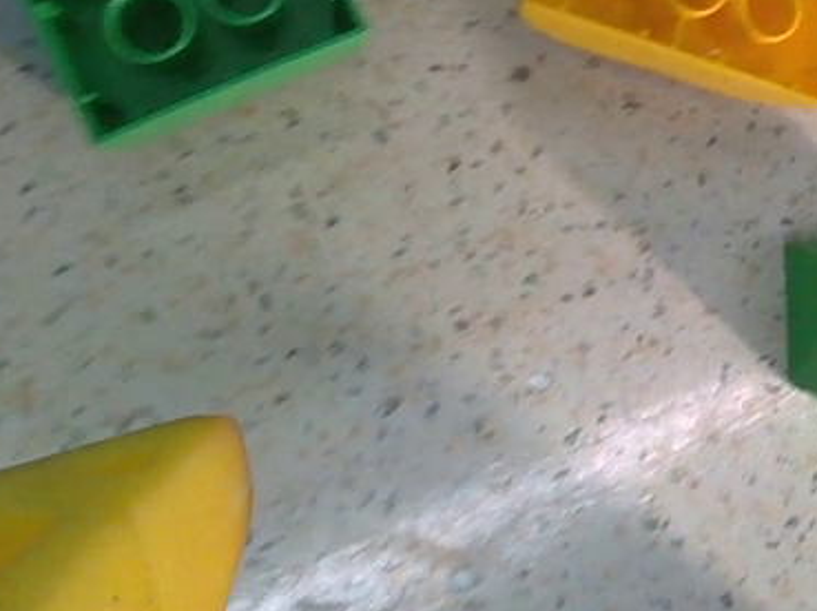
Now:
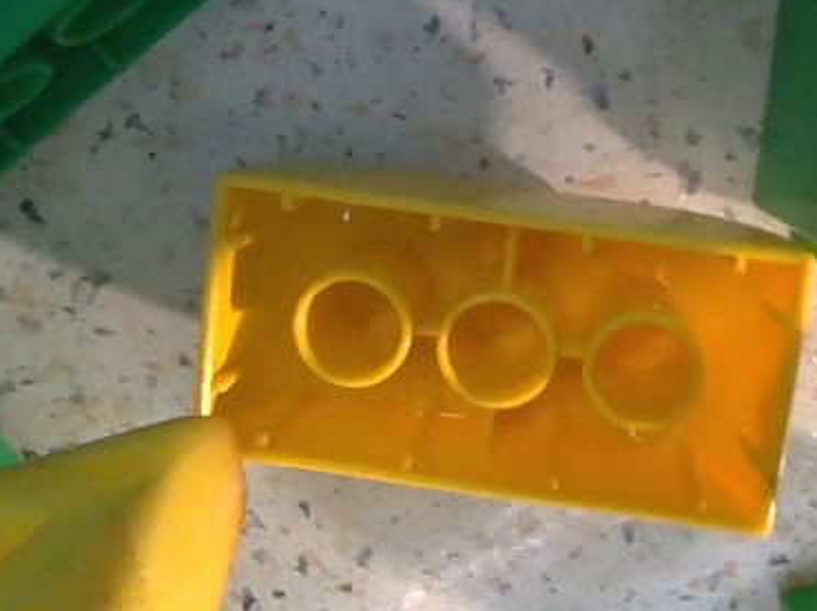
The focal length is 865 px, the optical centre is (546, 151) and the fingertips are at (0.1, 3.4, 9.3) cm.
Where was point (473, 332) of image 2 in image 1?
out of view
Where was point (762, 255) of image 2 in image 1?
out of view
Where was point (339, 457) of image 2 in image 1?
[606, 22]
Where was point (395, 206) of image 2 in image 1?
out of view
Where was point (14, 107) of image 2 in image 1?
out of view
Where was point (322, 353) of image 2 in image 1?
out of view
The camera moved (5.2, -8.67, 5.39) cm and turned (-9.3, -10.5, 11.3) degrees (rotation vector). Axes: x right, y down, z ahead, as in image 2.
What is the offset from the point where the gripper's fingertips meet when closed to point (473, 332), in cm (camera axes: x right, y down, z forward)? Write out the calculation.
Same point in image 1: out of view, so can't triangulate
Depth by eye ≈ 9.5 cm
Right of the camera = (x - centre x) * depth / focal length = (473 - 546) * 9.5 / 865 = -0.8 cm
Down from the camera = (y - centre y) * depth / focal length = (332 - 151) * 9.5 / 865 = 2.0 cm
Offset = (right, down, depth) - fingertips = (-0.8, 2.0, 9.5) - (0.1, 3.4, 9.3) = (-0.9, -1.4, 0.2) cm
Would the fingertips close on that exact spot? maybe
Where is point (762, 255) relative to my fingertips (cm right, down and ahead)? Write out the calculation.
Same point in image 1: out of view, so can't triangulate
Depth by eye ≈ 9.0 cm
Right of the camera = (x - centre x) * depth / focal length = (762 - 546) * 9.0 / 865 = 2.2 cm
Down from the camera = (y - centre y) * depth / focal length = (255 - 151) * 9.0 / 865 = 1.1 cm
Offset = (right, down, depth) - fingertips = (2.2, 1.1, 9.0) - (0.1, 3.4, 9.3) = (2.1, -2.3, -0.3) cm
Would the fingertips close on that exact spot? no
